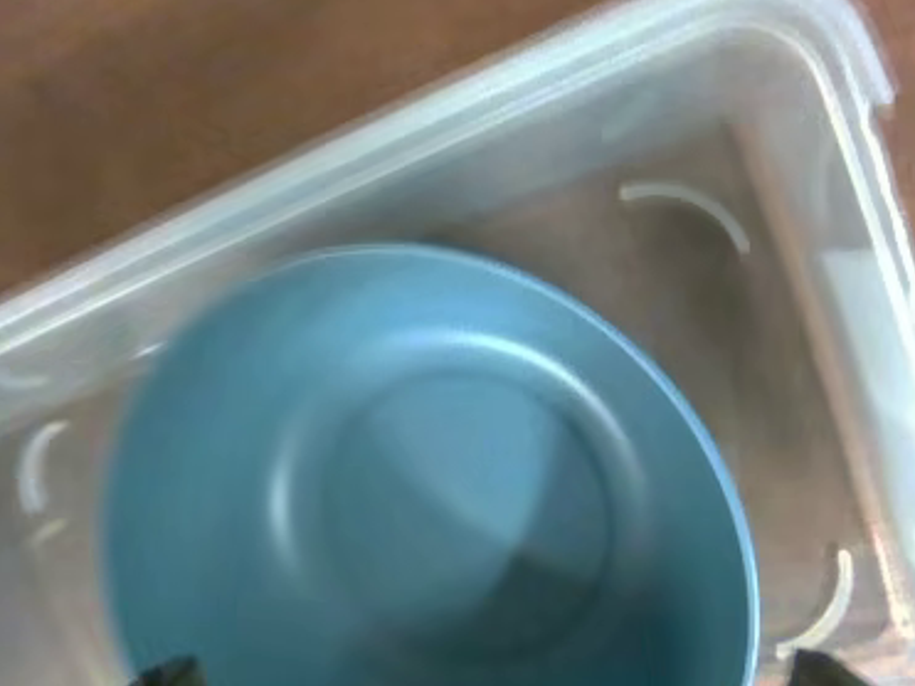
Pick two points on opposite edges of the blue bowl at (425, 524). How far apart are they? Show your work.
Real span ~ 16.3 cm
Opposite edges: (107, 550), (748, 545)
Span in pixels = sqrt((748 - 107)**2 + (550 - 545)**2) = 641 px
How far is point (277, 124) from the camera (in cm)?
25.2
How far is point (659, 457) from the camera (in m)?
0.21
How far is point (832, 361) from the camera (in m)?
0.22
